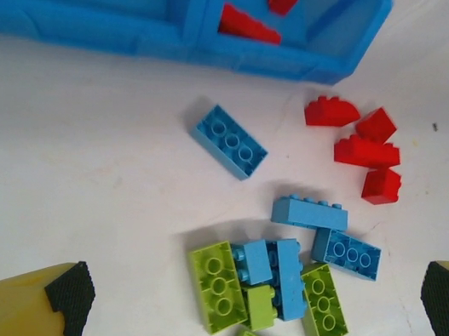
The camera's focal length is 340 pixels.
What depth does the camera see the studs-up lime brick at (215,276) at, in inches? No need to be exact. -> Maybe 10 in.
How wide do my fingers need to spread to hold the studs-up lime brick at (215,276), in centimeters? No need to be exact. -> The studs-up lime brick at (215,276): about 3 cm.
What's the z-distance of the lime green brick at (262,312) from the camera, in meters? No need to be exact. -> It's roughly 0.26 m from the lens.
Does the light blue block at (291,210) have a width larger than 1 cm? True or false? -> true
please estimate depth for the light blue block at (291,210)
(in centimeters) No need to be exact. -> About 29 cm.
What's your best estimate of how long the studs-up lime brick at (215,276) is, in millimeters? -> It's about 62 mm long.
